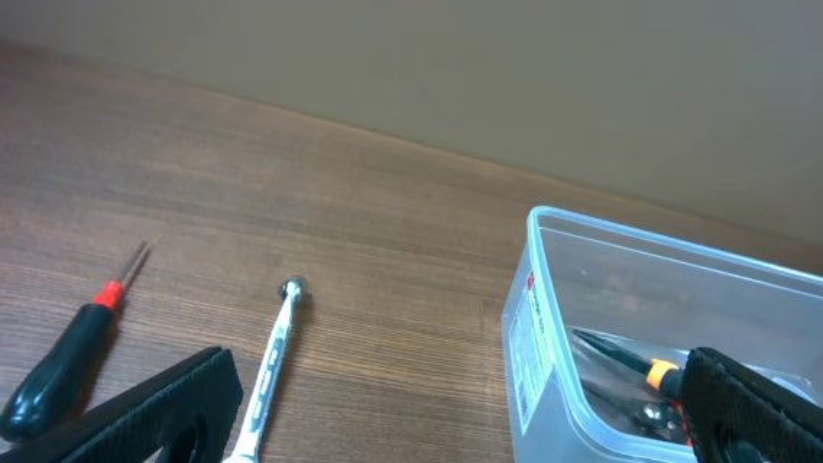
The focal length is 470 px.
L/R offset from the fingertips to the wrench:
left: 116 mm
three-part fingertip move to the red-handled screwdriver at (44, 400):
left: 192 mm, down: 102 mm, forward: 80 mm
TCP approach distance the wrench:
192 mm
